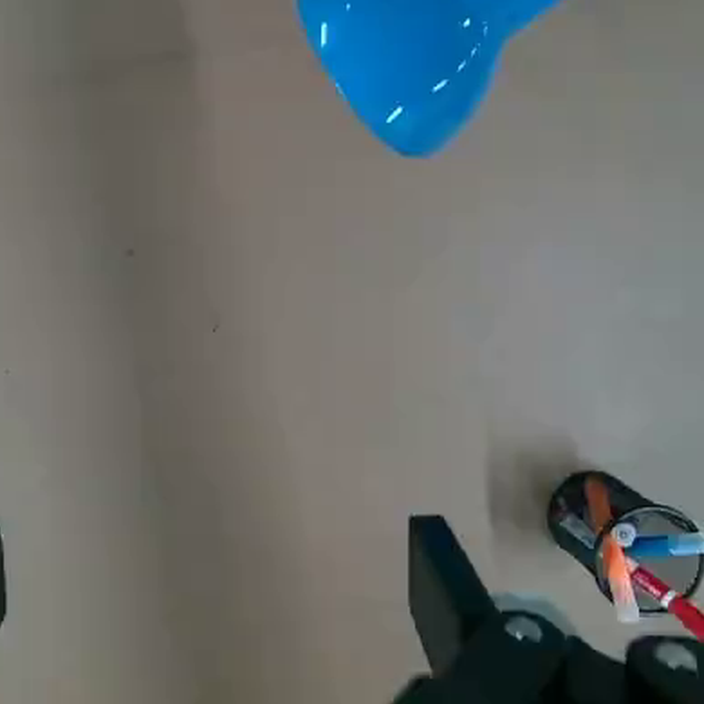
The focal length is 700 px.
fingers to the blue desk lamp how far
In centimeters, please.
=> 23.9
